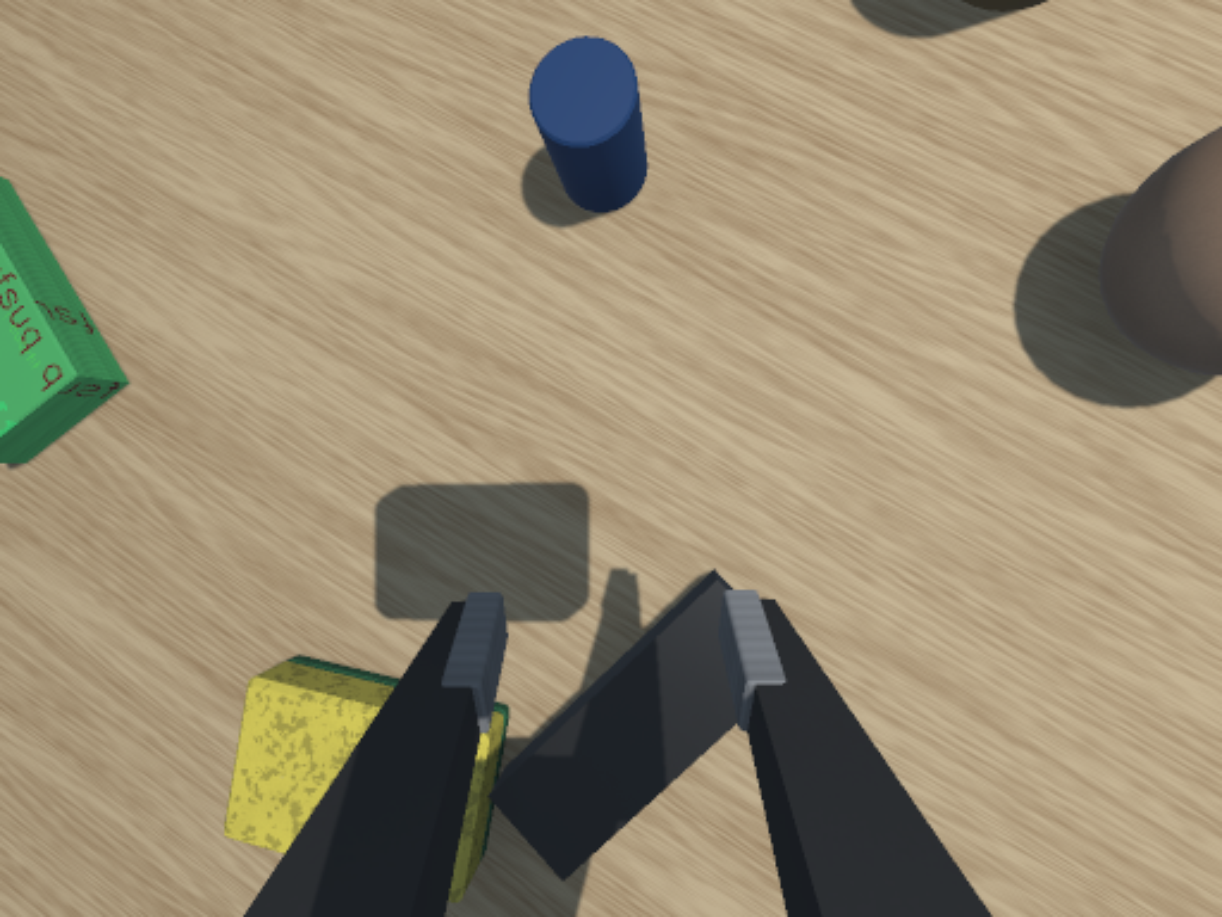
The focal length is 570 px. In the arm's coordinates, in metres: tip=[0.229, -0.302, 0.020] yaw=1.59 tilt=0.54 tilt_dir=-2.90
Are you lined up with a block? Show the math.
Block: pixel (624, 736)
Where the gripper would land: (647, 538)
Offset right in the picture ~ -0.006 m
Offset up in the picture ~ -0.061 m
Picture right, in the arm's axes = (cos(yaw), sin(yaw)) = (cos(1.59), sin(1.59)) = (-0.019, 1.000)
Picture up, in the arm's axes = (-sin(yaw), cos(yaw)) = (-1.000, -0.019)
Move = offset right * picture right + offset up * picture up = -0.006 * (-0.019, 1.000) + (-0.061) * (-1.000, -0.019) = (0.061, -0.005) m
New position = tip + move = (0.229, -0.302) + (0.061, -0.005) = (0.290, -0.307) m
Length of the move = sqrt(0.061**2 + (-0.005)**2) = 0.061 m
Lined up (within 0.02 m)? 0.061 >= 0.02, so no
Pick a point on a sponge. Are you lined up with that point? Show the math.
Sponge: pixel (311, 746)
Where the gripper would land: (647, 538)
Offset right in the picture ~ -0.109 m
Offset up in the picture ~ -0.067 m
Picture right, in the arm's axes = (cos(yaw), sin(yaw)) = (cos(1.59), sin(1.59)) = (-0.019, 1.000)
Picture up, in the arm's axes = (-sin(yaw), cos(yaw)) = (-1.000, -0.019)
Move = offset right * picture right + offset up * picture up = -0.109 * (-0.019, 1.000) + (-0.067) * (-1.000, -0.019) = (0.069, -0.108) m
New position = tip + move = (0.229, -0.302) + (0.069, -0.108) = (0.298, -0.410) m
Length of the move = sqrt(0.069**2 + (-0.108)**2) = 0.128 m
Lined up (within 0.02 m)? 0.128 >= 0.02, so no
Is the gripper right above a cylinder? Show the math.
Cylinder: pixel (590, 122)
Where the gripper would land: (647, 538)
Offset right in the picture ~ -0.013 m
Offset up in the picture ~ 0.120 m
Picture right, in the arm's axes = (cos(yaw), sin(yaw)) = (cos(1.59), sin(1.59)) = (-0.019, 1.000)
Picture up, in the arm's axes = (-sin(yaw), cos(yaw)) = (-1.000, -0.019)
Move = offset right * picture right + offset up * picture up = -0.013 * (-0.019, 1.000) + 0.120 * (-1.000, -0.019) = (-0.120, -0.015) m
New position = tip + move = (0.229, -0.302) + (-0.120, -0.015) = (0.109, -0.317) m
Length of the move = sqrt((-0.120)**2 + (-0.015)**2) = 0.121 m
Lined up (within 0.02 m)? 0.121 >= 0.02, so no
